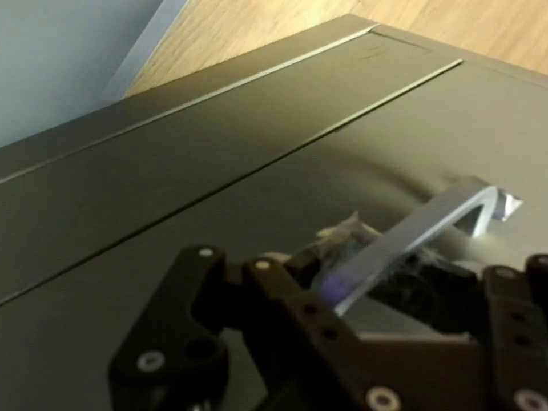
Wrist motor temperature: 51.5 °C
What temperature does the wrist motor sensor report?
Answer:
51.5 °C
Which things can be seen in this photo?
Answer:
A black gripper, a silver handle, a dark grey panelled surface, a light wood-look floor and a pale blue-grey surface in the corner.
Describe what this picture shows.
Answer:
A black robotic gripper is close to a silver handle on a dark grey panelled surface, with a light wood-look floor beyond.
which of the point at [544, 377] and the point at [473, 20] does the camera see from farther away
Answer:
The point at [473, 20].
distance camera the point at [414, 236]
Measure in centimetres.
Answer:
About 14.3 centimeters.
